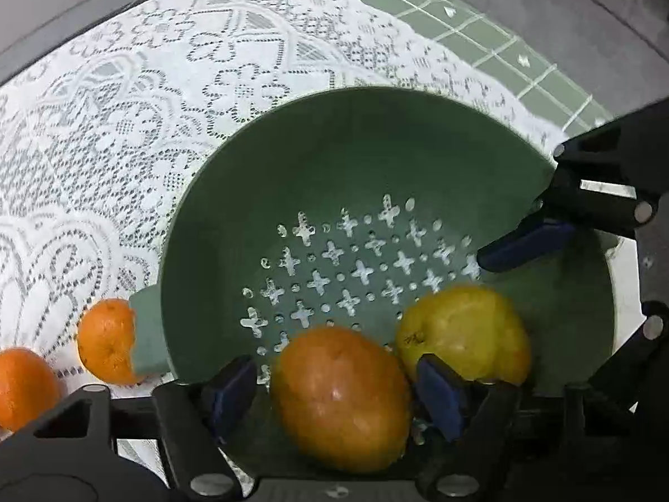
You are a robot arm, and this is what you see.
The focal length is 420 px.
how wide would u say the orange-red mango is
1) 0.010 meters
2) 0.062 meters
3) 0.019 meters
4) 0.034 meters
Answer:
2
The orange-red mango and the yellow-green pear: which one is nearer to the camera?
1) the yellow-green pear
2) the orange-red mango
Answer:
2
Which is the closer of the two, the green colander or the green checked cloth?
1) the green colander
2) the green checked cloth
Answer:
1
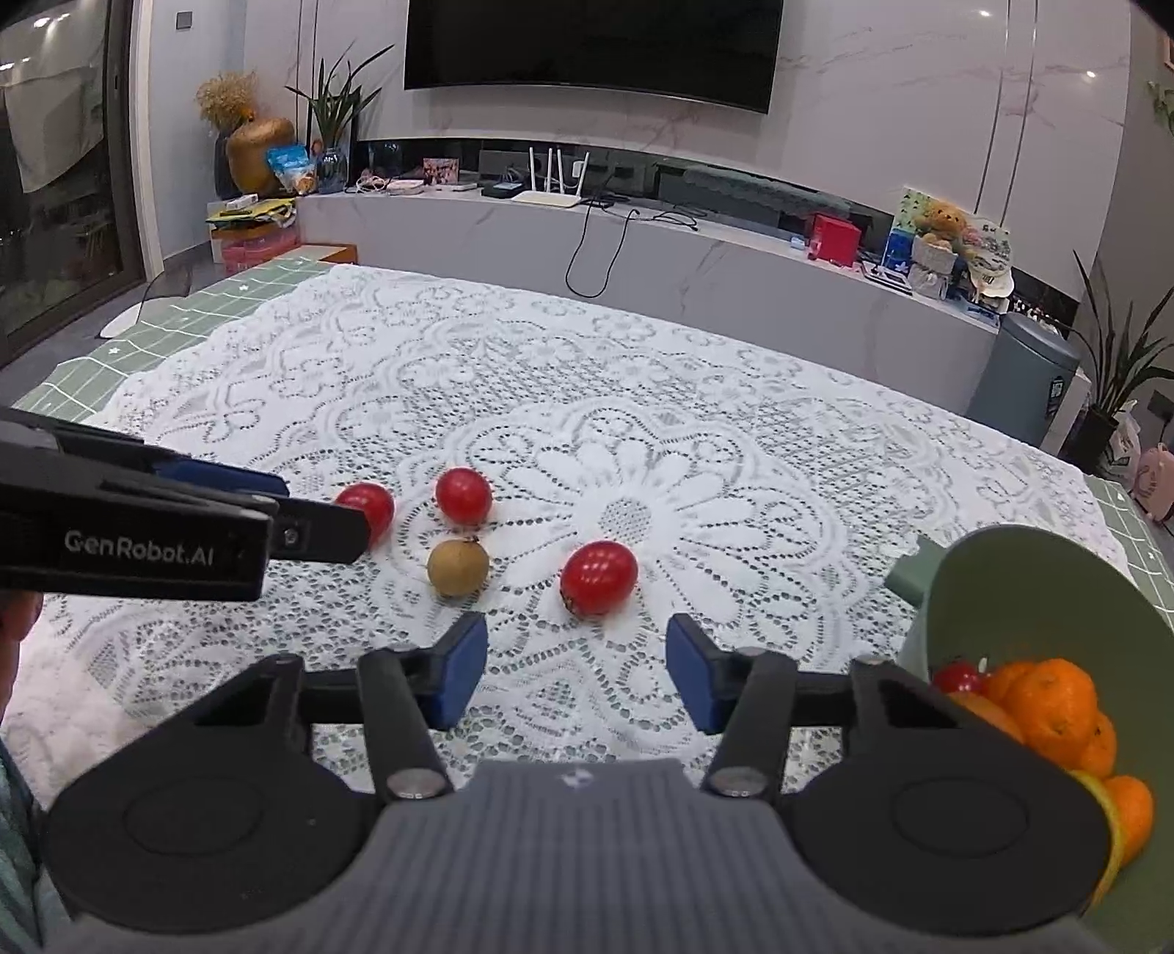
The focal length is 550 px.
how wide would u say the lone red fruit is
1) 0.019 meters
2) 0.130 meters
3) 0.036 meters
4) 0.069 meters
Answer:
3
